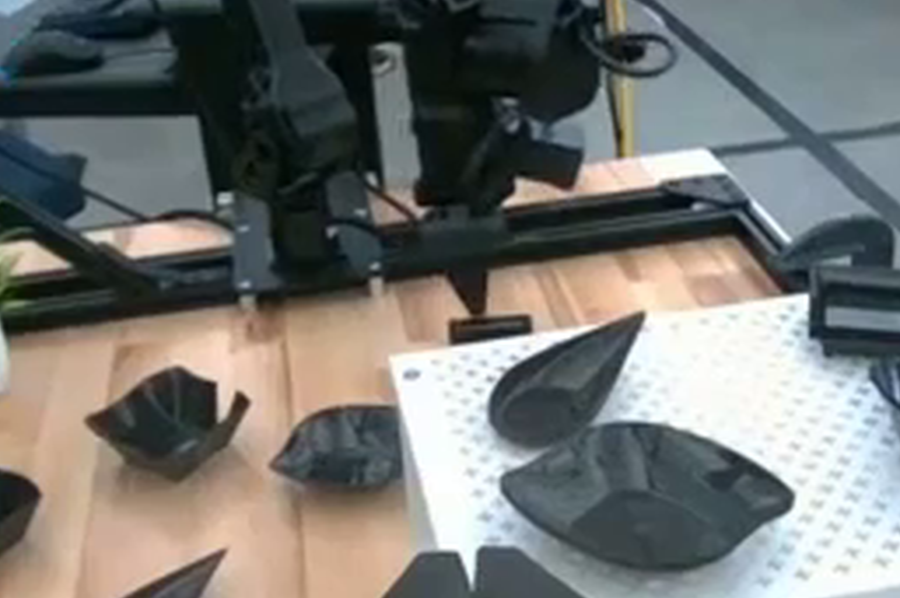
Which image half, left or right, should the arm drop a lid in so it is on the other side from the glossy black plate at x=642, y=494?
left

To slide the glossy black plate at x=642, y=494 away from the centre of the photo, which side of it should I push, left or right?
left

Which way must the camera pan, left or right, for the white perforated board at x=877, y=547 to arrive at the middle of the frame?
right

